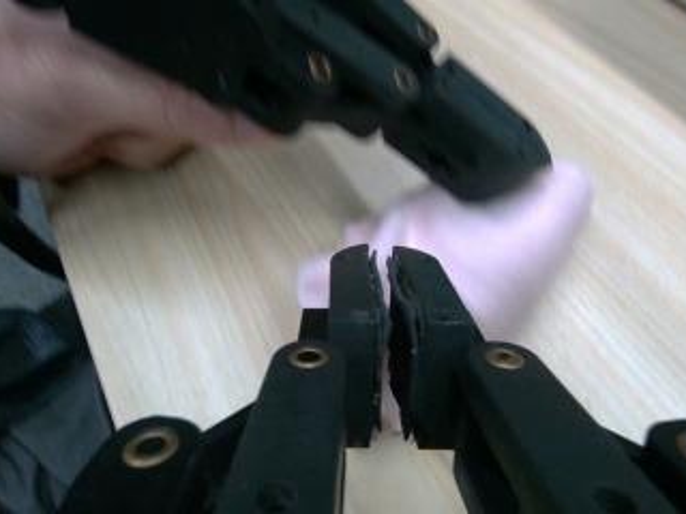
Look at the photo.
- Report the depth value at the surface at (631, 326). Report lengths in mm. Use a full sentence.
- The picture puts the surface at (631, 326) at a depth of 135 mm.
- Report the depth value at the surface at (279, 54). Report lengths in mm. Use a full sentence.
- The picture puts the surface at (279, 54) at a depth of 93 mm.
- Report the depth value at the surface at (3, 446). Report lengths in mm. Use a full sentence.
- The picture puts the surface at (3, 446) at a depth of 196 mm.
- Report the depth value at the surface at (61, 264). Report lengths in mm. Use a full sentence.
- The picture puts the surface at (61, 264) at a depth of 173 mm.
